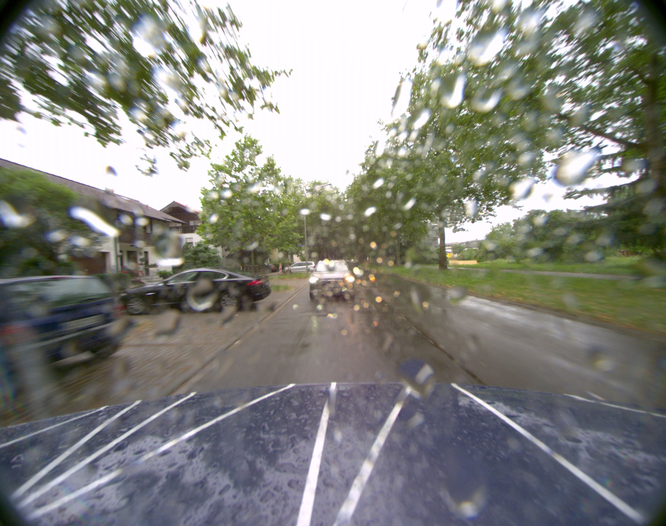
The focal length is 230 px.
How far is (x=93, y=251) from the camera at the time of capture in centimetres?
1238

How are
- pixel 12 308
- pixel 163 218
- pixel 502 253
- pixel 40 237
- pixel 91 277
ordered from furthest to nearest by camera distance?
1. pixel 502 253
2. pixel 163 218
3. pixel 91 277
4. pixel 40 237
5. pixel 12 308

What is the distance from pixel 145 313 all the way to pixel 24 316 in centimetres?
495

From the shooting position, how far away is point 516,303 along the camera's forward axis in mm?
7551

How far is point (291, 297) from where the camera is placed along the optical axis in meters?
11.1

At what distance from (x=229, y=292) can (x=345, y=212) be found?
122 ft

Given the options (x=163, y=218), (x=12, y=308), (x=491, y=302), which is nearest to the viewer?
(x=12, y=308)

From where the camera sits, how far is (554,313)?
20.4 feet

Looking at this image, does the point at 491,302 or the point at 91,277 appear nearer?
the point at 491,302

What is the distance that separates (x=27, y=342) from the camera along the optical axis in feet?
9.04

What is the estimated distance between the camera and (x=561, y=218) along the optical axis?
26912 mm

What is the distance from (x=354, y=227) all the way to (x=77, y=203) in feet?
132

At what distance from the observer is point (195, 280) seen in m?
7.50

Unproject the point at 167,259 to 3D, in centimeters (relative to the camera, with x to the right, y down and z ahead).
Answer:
(-1602, -61, 2243)

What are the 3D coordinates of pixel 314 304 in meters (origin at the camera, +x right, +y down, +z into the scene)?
(-0.73, 1.47, 8.79)

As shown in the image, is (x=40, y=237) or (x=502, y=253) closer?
(x=40, y=237)

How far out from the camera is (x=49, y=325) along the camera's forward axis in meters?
2.98

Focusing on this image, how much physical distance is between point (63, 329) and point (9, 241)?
1010cm

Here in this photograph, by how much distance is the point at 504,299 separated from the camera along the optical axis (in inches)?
328

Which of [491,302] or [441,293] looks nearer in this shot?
[491,302]

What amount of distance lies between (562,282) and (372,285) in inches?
360

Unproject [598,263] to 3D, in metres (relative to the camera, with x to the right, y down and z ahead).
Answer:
(27.73, -0.26, 24.59)

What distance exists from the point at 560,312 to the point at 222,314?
9.55 meters
